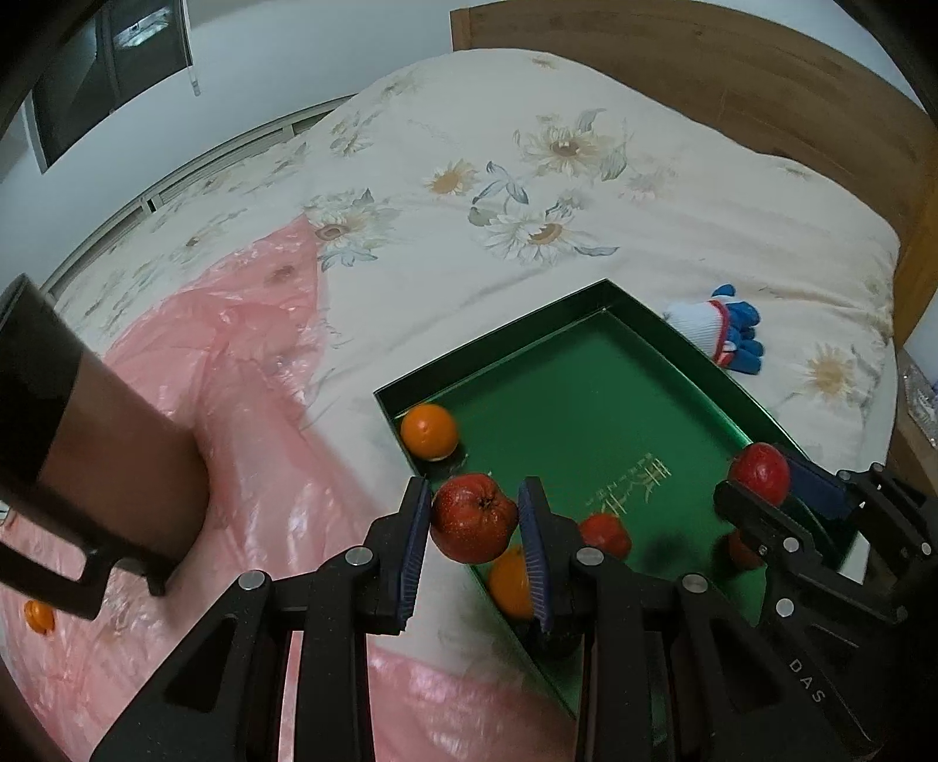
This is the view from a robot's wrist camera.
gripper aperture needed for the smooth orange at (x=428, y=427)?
about 35 millimetres
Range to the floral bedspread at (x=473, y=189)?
about 456 millimetres
